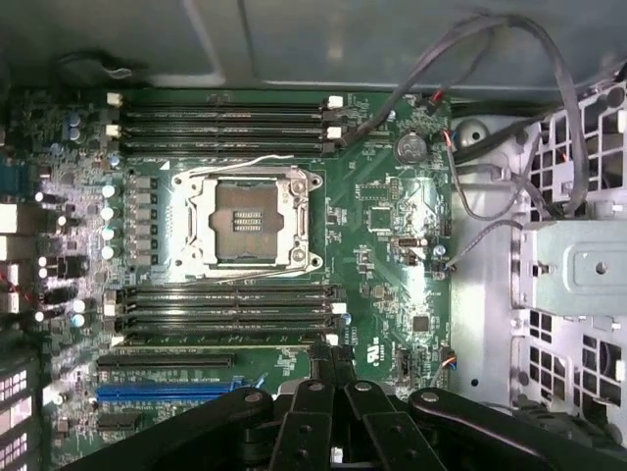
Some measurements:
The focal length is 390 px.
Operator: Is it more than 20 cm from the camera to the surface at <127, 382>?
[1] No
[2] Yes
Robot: 2
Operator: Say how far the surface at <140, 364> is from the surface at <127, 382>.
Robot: 1.9 cm
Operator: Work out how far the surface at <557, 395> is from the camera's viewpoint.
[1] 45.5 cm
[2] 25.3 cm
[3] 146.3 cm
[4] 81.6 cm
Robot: 2
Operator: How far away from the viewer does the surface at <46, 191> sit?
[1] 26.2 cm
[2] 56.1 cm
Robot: 1
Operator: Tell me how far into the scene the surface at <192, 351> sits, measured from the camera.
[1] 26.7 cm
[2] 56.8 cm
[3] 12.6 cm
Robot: 1
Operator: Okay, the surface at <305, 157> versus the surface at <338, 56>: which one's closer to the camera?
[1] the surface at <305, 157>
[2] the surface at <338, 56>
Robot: 2
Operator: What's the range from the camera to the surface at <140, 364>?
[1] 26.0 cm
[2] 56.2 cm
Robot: 1
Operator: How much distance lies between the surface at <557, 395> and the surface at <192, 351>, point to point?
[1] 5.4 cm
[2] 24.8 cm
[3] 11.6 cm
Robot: 2
